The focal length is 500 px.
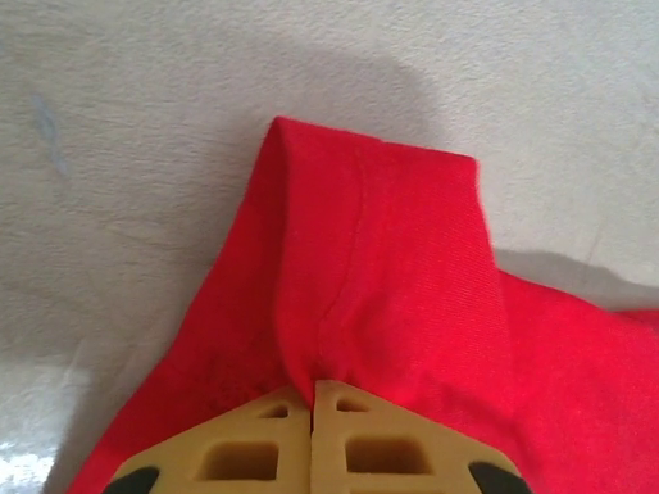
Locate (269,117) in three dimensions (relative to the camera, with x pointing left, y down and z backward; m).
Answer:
(0.012, -0.026, -0.099)

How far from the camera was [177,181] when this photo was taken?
93 millimetres

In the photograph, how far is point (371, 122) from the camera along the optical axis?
11.2cm

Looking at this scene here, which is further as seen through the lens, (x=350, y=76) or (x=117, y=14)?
(x=350, y=76)

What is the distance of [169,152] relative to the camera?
0.091m

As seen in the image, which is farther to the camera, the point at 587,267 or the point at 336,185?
the point at 587,267

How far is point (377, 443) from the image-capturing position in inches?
2.89

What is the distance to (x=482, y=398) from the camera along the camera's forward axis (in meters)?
0.140

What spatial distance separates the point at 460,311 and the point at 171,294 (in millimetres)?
68

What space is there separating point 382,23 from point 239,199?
0.049 metres

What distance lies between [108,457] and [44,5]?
0.083 metres

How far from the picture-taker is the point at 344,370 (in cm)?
10.4

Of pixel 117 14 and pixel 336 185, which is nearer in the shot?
pixel 117 14

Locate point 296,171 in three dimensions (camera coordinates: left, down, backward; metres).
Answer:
(0.006, -0.015, -0.098)

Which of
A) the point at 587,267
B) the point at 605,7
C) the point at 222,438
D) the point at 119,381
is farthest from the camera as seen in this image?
the point at 587,267

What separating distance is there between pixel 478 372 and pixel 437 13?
0.089 meters

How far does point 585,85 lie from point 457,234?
69 millimetres

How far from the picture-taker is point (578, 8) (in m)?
0.136

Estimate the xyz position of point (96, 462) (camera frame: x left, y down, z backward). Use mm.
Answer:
(46, 42, -97)

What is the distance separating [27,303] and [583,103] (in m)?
0.152

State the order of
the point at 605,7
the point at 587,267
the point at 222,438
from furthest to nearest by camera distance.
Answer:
the point at 587,267
the point at 605,7
the point at 222,438

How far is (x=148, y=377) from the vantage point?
100 millimetres

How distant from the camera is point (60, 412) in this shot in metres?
0.094
